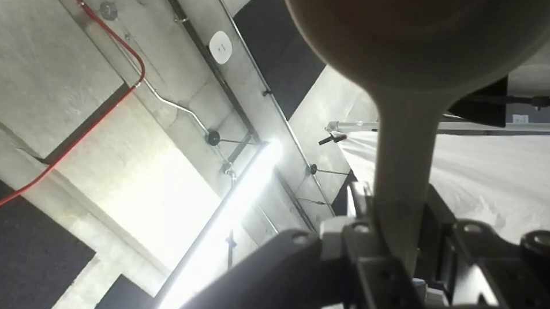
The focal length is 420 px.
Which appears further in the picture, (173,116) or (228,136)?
(228,136)

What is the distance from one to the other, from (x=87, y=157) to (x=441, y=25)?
8.898 feet

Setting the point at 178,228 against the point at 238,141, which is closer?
the point at 178,228

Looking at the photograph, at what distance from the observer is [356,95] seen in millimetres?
5480

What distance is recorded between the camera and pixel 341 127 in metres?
2.505

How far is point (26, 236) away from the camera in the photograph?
7.935 ft

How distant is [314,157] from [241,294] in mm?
4783

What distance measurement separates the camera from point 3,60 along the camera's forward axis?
7.206 ft

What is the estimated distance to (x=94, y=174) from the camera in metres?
2.649

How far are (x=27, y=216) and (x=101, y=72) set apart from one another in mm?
894

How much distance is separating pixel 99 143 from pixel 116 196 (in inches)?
14.40

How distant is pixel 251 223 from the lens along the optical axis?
4.229 m

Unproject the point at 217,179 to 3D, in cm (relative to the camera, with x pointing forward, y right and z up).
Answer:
(367.3, -48.0, -21.6)

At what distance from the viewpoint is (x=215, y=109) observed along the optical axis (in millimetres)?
3549

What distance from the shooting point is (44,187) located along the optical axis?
2.516 meters

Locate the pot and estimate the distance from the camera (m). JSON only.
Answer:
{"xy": [434, 21], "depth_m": 0.140}

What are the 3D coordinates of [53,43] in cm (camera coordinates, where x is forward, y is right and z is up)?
(237.9, -116.5, 58.8)

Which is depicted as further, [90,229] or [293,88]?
[293,88]
